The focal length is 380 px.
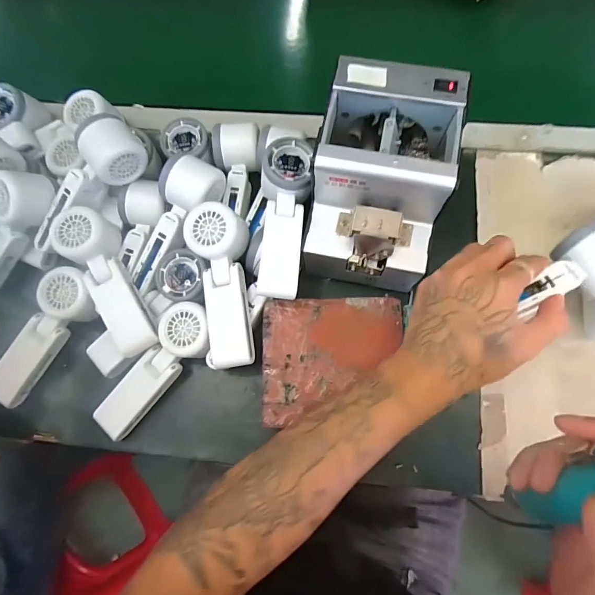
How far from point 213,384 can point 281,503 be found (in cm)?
18.2

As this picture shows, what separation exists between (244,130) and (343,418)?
352 mm

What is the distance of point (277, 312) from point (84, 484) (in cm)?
83.8

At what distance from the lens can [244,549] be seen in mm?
270

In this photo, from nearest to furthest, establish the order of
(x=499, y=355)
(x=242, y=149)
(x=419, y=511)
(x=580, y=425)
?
1. (x=580, y=425)
2. (x=499, y=355)
3. (x=242, y=149)
4. (x=419, y=511)

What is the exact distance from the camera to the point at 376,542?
0.482 meters

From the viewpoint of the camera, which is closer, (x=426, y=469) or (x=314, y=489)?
(x=314, y=489)

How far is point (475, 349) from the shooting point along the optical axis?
27.9 centimetres

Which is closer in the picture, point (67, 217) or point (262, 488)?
point (262, 488)

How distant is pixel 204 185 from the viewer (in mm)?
404

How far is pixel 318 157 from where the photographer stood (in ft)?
1.075

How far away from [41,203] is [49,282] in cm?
9.1

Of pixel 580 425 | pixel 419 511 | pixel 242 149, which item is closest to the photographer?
pixel 580 425

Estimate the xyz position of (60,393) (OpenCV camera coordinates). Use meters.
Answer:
(-0.276, 0.111, 0.444)

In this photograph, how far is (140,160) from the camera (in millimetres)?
420

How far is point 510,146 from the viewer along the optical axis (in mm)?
474

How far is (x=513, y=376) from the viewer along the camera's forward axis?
40.9cm

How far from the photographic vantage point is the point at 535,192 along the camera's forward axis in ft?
1.516

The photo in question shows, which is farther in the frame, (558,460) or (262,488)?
(262,488)

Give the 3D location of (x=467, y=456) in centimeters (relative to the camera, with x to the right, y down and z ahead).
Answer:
(17.5, 16.4, 39.3)

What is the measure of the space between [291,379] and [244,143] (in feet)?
0.935

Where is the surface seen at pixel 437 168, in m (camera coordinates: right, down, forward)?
(0.119, -0.110, 0.317)

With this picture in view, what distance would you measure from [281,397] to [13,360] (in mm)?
297
